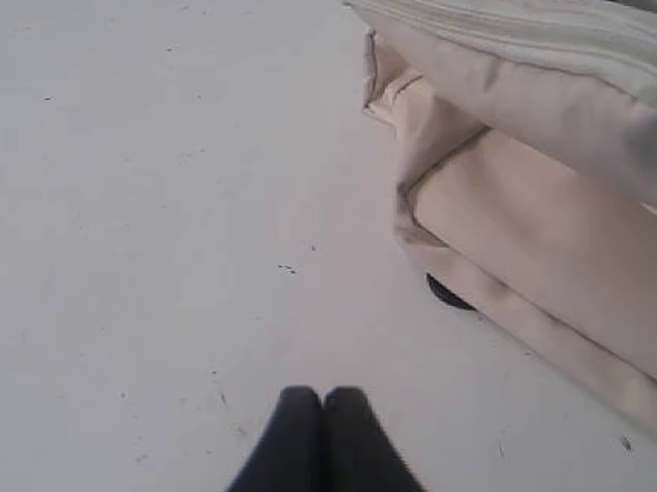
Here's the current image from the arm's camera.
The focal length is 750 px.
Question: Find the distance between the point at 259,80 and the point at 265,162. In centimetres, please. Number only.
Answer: 8

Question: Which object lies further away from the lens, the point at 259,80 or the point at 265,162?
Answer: point at 259,80

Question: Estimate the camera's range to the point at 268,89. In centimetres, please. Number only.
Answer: 42

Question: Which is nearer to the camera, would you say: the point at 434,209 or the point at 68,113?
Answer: point at 434,209

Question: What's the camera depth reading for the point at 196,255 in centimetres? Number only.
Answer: 33

